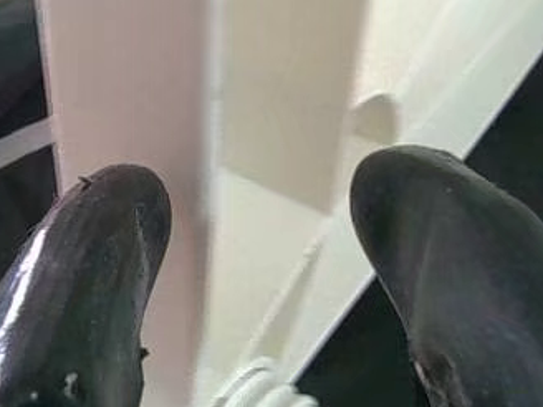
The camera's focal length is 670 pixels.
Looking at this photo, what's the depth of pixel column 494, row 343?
I'd say 6.7 cm.
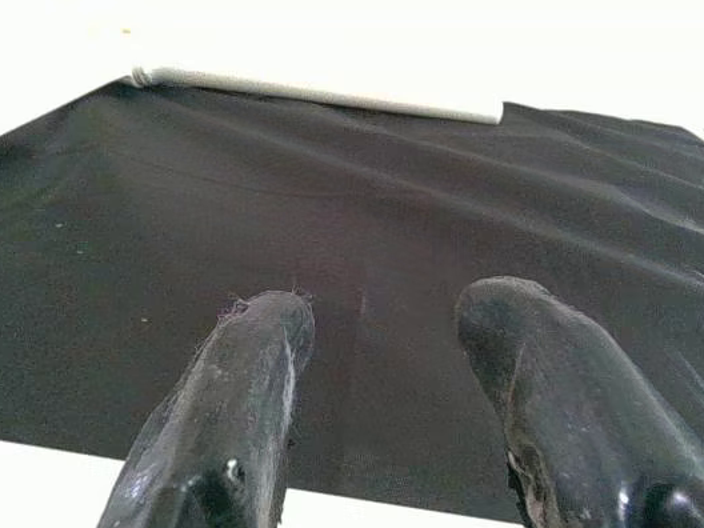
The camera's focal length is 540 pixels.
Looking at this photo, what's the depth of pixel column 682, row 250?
I'd say 37.0 cm.
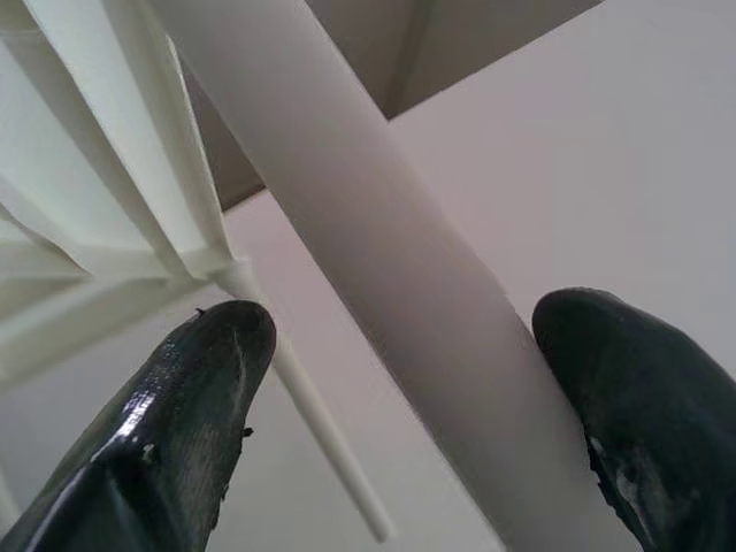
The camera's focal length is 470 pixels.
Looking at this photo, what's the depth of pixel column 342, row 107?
I'd say 9.0 cm.
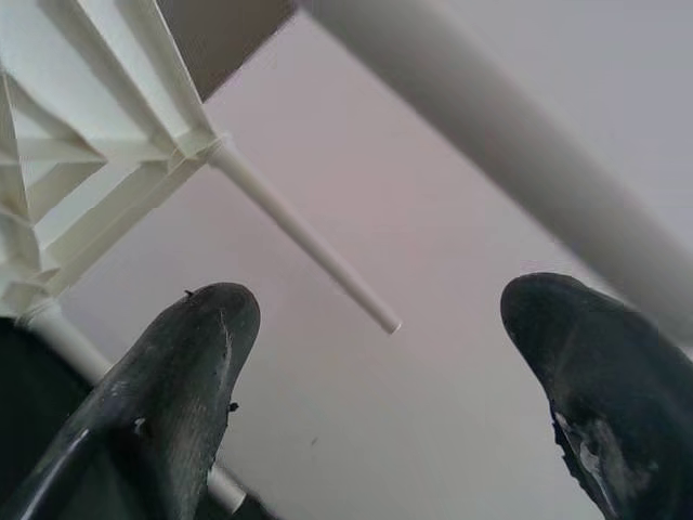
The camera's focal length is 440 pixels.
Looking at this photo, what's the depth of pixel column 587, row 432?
I'd say 7.1 cm.
